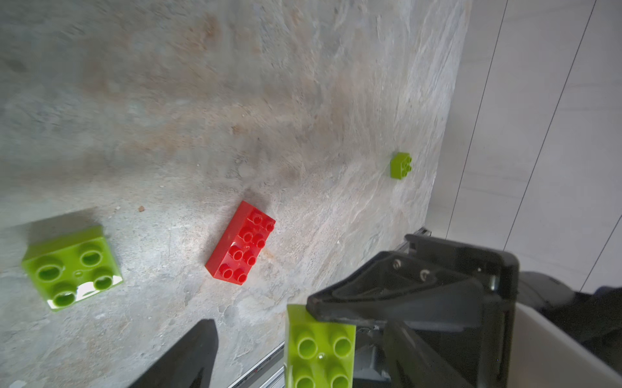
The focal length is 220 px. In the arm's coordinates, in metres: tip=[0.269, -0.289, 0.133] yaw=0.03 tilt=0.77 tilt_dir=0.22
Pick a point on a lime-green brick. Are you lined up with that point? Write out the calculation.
Lime-green brick: at (319, 349)
Where the gripper would land, going straight down: (292, 317)
Gap right in the picture: about 0.008 m
Gap up in the picture: about -0.015 m
Picture right, in the arm's axes = (cos(yaw), sin(yaw)) = (cos(0.03), sin(0.03)) = (1.000, 0.030)
Picture up, in the arm's axes = (-sin(yaw), cos(yaw)) = (-0.030, 1.000)
Move = gap right * picture right + gap up * picture up = 0.008 * (1.000, 0.030) + (-0.015) * (-0.030, 1.000) = (0.008, -0.015) m
Target = tip + move = (0.269, -0.289) + (0.008, -0.015) = (0.277, -0.304) m
Distance to move = sqrt(0.008^2 + (-0.015)^2) = 0.017 m
Lined up (within 0.02 m)? 0.017 < 0.02, so yes
